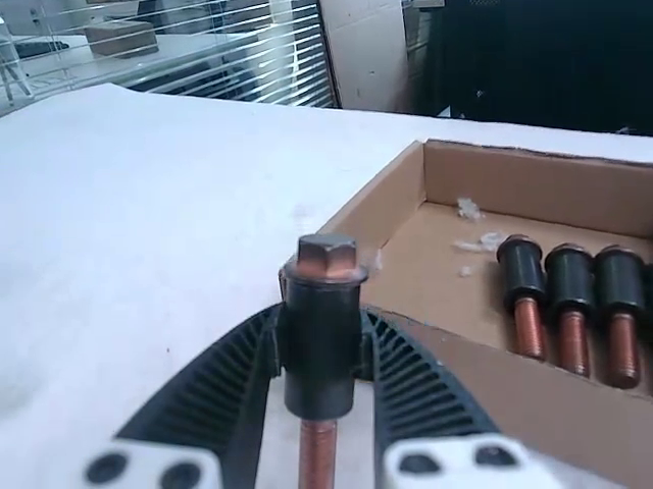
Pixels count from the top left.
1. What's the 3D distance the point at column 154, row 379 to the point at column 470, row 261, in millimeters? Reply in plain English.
About 185 millimeters.
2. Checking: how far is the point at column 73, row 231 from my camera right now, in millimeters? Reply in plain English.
Roughly 357 millimeters.
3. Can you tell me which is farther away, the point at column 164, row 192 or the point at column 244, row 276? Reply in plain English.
The point at column 164, row 192 is the more distant one.
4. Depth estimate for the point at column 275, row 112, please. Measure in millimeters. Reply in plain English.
That's 569 millimeters.
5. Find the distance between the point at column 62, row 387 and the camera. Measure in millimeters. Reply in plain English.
Its depth is about 221 millimeters.
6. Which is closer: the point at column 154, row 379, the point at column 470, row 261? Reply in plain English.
The point at column 154, row 379.
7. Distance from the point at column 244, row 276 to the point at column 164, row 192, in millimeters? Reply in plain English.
It's about 166 millimeters.
